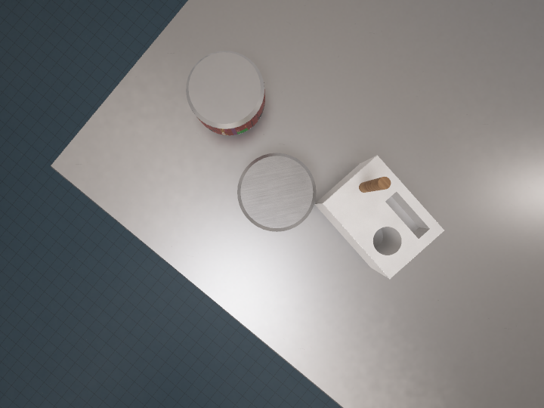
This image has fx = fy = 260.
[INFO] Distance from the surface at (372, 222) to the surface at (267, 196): 11 centimeters
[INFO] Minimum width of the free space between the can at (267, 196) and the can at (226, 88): 4 centimeters
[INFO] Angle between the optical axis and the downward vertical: 1°
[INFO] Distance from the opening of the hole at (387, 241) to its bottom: 4 centimeters
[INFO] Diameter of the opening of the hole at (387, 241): 3 centimeters
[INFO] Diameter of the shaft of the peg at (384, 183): 1 centimeter
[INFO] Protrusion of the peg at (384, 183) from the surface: 5 centimeters
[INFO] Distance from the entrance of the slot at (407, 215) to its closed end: 2 centimeters
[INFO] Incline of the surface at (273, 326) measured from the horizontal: 0°
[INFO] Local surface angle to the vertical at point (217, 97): 90°
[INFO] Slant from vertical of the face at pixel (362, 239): 89°
